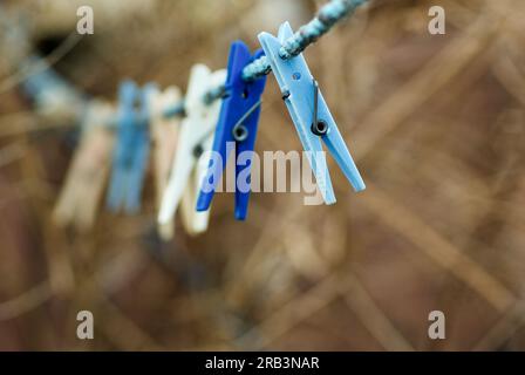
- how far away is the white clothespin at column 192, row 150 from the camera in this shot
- 41.9 cm
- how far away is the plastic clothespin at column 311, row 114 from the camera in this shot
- 34.6 cm
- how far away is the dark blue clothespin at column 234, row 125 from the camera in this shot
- 37.7 cm
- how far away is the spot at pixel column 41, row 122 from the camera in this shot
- 61.4 cm
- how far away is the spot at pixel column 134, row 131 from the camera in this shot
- 49.8 cm
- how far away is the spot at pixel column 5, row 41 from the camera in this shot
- 60.5 cm
